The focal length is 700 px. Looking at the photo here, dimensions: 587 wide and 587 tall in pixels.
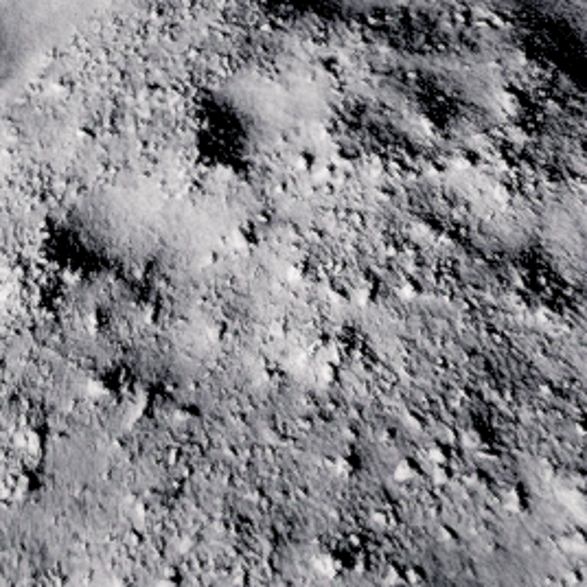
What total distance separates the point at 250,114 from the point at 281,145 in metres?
0.35

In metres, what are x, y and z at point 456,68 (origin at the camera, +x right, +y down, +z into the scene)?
(0.89, -1.24, 3.69)

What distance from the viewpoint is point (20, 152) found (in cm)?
443

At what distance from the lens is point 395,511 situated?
2.68 metres

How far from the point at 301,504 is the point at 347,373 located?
1.82 feet

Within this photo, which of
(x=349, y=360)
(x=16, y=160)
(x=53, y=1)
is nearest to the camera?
(x=349, y=360)

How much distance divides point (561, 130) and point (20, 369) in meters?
2.87

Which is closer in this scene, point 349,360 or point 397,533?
point 397,533

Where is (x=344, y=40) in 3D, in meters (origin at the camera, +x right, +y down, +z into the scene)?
(0.31, -1.55, 4.06)

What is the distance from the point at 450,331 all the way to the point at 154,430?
1316 mm

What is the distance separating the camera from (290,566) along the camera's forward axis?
2.65m

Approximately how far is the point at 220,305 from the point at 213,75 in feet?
5.49

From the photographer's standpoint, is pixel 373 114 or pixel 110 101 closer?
pixel 373 114

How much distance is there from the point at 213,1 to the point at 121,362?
2.71 meters

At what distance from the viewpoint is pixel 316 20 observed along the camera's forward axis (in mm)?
4231

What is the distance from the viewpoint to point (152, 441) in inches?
122

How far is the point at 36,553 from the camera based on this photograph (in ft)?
9.57

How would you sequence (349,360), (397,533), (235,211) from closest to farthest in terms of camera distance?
(397,533) → (349,360) → (235,211)

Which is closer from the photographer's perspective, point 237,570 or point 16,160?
point 237,570

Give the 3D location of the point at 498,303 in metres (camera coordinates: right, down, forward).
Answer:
(0.85, 0.01, 3.00)

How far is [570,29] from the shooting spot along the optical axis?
360cm

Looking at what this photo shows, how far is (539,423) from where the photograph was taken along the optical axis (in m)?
2.73

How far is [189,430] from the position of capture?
10.1 ft
